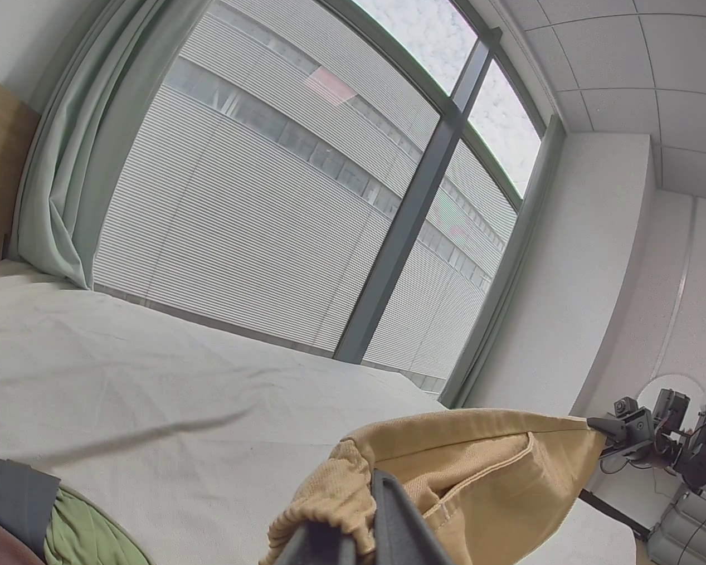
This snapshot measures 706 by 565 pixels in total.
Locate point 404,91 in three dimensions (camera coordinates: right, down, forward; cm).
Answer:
(28.2, -109.4, 149.4)

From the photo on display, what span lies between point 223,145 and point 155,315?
68.8 centimetres

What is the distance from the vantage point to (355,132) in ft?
4.515

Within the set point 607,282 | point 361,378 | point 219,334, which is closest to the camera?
point 219,334

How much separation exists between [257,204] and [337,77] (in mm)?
750

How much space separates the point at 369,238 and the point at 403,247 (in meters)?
0.190

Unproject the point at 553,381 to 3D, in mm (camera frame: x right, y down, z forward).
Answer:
(1358, 634, 1622)

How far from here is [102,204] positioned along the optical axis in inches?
29.85

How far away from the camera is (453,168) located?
1.754 metres

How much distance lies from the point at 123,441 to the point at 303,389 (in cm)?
58.7

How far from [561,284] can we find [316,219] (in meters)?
1.755

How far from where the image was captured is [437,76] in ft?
5.239

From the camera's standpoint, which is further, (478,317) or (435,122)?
(478,317)

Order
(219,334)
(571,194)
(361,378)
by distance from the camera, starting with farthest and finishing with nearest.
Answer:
(571,194), (361,378), (219,334)

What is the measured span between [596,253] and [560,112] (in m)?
1.294

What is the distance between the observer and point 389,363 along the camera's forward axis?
171.6cm

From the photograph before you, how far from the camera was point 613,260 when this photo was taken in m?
1.604

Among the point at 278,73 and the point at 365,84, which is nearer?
the point at 278,73

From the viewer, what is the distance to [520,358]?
182.8 cm

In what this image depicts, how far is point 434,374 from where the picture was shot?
6.501ft

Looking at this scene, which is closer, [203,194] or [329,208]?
[203,194]

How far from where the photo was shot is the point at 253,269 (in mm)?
1200

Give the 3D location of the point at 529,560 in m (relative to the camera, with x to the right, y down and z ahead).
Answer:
(0.368, 0.556, 0.362)
